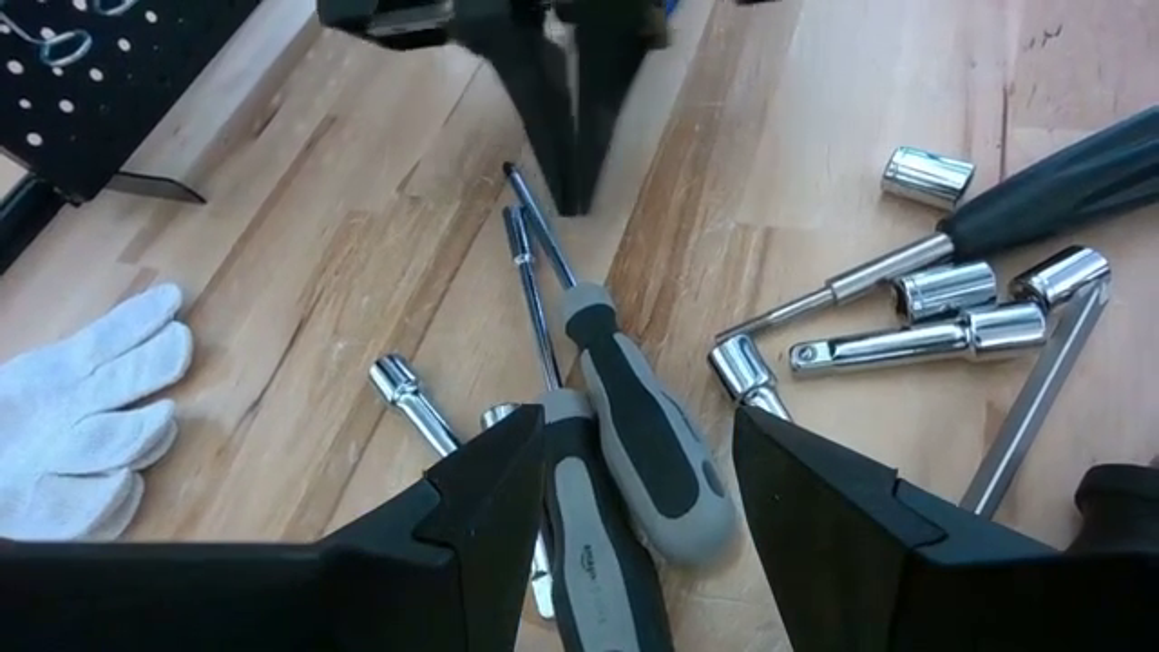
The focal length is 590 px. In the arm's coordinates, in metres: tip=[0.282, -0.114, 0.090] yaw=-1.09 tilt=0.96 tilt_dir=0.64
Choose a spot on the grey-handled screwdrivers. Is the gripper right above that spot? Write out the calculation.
Grey-handled screwdrivers: pixel (623, 451)
Going straight down, the gripper lands at: (672, 522)
Gap right in the picture ≈ -0.013 m
Gap up in the picture ≈ 0.023 m
Picture right, in the arm's axes = (cos(yaw), sin(yaw)) = (cos(-1.09), sin(-1.09)) = (0.462, -0.887)
Picture up, in the arm's axes = (-sin(yaw), cos(yaw)) = (0.887, 0.462)
Move = gap right × picture right + gap up × picture up = -0.013 × (0.462, -0.887) + 0.023 × (0.887, 0.462) = (0.014, 0.022) m
New position = tip + move = (0.282, -0.114) + (0.014, 0.022) = (0.296, -0.092) m
Length of the move = √(0.014² + 0.022²) = 0.026 m
Lined up (within 0.02 m)? 0.026 ≥ 0.02, so no
